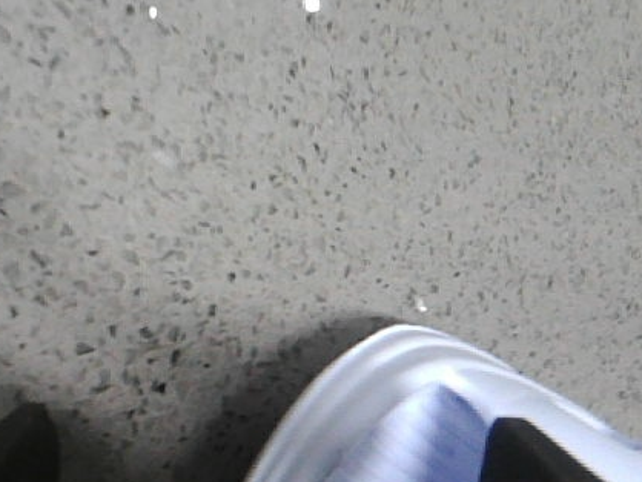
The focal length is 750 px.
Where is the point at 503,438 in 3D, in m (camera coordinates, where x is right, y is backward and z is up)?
(0.026, -0.110, -0.028)

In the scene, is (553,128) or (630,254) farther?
(630,254)

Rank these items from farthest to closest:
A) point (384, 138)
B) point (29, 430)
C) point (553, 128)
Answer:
1. point (553, 128)
2. point (384, 138)
3. point (29, 430)

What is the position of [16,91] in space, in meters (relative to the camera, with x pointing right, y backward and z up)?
(-0.052, -0.127, 0.025)

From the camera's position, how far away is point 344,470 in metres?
0.146

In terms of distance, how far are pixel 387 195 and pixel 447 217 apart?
2.2cm

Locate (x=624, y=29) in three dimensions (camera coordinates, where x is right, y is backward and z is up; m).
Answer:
(0.102, -0.267, 0.071)

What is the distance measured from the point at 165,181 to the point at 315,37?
2.12 inches

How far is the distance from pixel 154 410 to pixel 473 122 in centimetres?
11.9

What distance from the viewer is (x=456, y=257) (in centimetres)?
19.8

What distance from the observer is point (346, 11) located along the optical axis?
0.181 meters

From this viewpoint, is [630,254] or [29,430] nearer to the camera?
[29,430]

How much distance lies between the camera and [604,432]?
183 millimetres

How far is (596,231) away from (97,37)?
168mm

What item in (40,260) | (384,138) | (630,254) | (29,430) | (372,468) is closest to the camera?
(29,430)

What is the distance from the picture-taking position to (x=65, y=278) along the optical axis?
12.9 cm

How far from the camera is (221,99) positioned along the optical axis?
6.08 inches

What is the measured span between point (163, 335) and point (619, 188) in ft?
0.571

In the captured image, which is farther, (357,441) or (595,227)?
(595,227)

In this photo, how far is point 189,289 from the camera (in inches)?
5.72

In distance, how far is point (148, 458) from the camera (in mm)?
136

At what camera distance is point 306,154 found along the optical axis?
168 mm

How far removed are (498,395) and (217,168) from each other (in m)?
0.074
